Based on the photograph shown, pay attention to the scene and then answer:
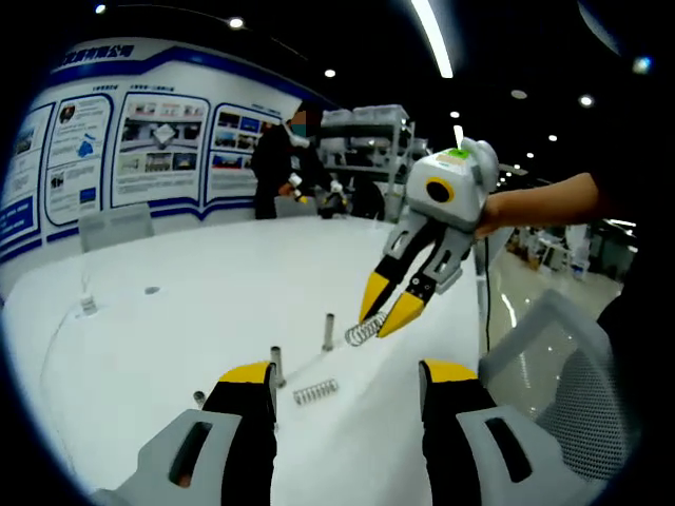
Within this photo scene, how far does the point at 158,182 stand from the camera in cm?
140.8

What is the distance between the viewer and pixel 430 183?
0.17 meters

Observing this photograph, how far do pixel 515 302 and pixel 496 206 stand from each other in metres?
2.72

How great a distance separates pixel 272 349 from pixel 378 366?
0.488 feet

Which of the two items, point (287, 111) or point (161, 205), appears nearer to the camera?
point (161, 205)

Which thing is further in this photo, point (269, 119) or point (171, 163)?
point (269, 119)

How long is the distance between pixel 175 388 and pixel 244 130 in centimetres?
257.5

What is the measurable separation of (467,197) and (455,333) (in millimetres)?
294

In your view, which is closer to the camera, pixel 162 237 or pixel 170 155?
pixel 162 237

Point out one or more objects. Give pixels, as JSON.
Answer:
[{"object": "held spring", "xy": [364, 330]}]

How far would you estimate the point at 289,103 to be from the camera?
7.751 ft

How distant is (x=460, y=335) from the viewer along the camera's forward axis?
0.35 m

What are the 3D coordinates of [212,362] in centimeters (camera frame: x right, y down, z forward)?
(-17.5, 13.9, 23.6)

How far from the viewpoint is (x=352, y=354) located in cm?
29.9

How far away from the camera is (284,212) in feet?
4.83

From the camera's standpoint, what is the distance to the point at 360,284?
0.55 m

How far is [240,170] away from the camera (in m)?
2.16

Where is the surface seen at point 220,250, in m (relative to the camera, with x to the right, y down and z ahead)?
(-0.408, -0.025, 0.662)
